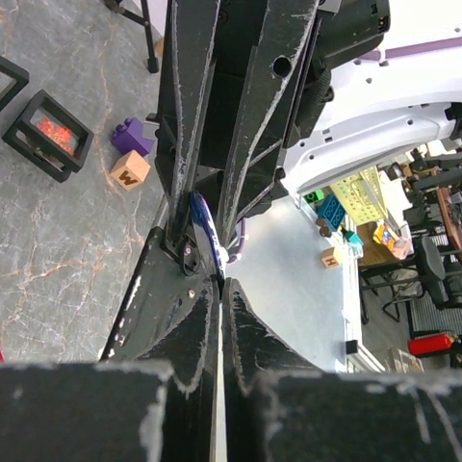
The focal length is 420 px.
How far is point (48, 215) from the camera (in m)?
0.401
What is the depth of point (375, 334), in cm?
348.8
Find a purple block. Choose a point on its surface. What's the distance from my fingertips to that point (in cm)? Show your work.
Where the fingertips would meet: pixel (221, 284), depth ≈ 14.9 cm
Purple block: pixel (128, 140), depth ≈ 49.7 cm
Ahead = object depth − fingertip depth = 49.7 − 14.9 = 34.8 cm
Right of the fingertips ≈ -11.6 cm
Down from the fingertips ≈ -12.9 cm
Distance = √(ahead² + right² + down²) = √(34.8² + (-11.6)² + (-12.9)²) = 38.9 cm
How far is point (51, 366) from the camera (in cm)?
3.4
